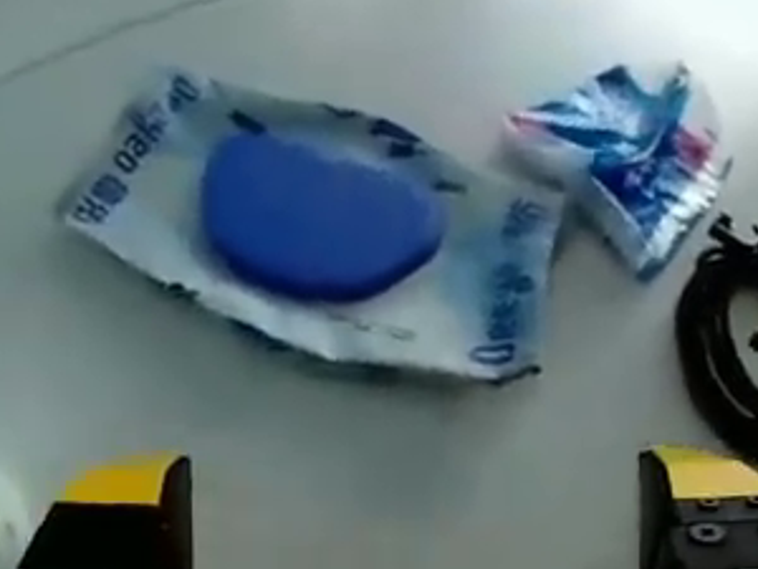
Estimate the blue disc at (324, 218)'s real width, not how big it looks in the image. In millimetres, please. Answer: That'd be about 104mm.
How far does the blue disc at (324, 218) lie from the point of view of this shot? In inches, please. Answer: The depth is 8.7in.
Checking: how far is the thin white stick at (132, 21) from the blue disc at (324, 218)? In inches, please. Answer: ~9.1in
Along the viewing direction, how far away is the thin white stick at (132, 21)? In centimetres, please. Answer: Approximately 31.7cm.
